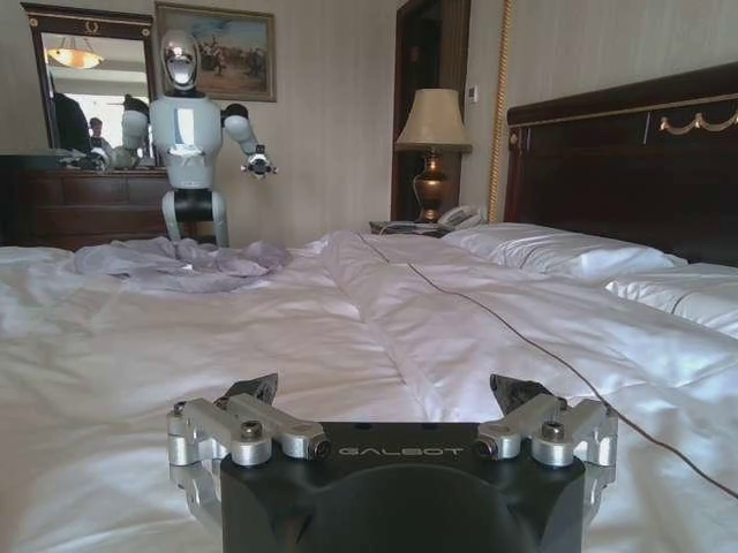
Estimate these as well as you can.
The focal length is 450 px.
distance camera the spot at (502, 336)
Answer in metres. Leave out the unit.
0.68
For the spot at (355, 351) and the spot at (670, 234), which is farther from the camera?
spot at (670, 234)
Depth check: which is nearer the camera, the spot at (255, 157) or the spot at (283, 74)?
spot at (255, 157)
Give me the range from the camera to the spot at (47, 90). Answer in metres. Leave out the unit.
2.99
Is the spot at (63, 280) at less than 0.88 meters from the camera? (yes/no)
No.
